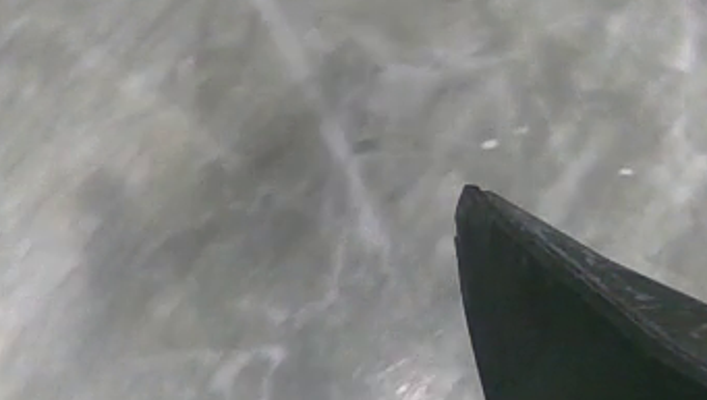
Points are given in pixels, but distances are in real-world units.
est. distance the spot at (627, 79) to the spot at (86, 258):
18.1 cm.
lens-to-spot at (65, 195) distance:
27.1 cm.
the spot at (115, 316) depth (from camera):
27.5 cm.
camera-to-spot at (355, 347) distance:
28.7 cm.
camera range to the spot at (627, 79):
29.7 cm.
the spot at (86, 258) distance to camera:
27.3 cm.
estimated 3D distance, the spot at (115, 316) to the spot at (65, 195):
4.0 cm.
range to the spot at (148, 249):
27.6 cm.
